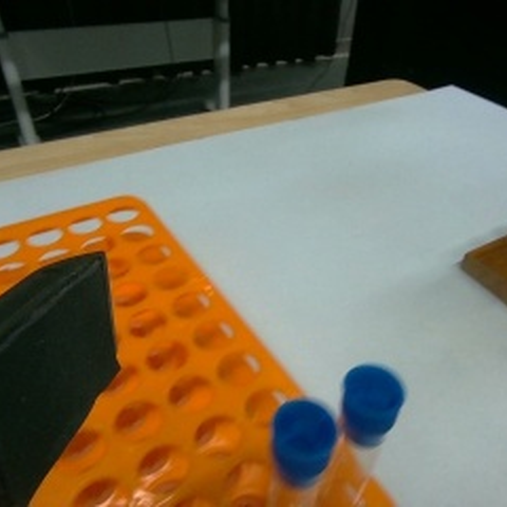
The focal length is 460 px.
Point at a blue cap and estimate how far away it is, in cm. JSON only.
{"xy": [374, 389], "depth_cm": 12.1}
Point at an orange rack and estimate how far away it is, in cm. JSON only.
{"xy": [170, 444], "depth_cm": 17.2}
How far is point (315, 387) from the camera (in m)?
0.25
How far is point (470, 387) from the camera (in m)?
0.26
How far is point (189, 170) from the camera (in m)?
0.42
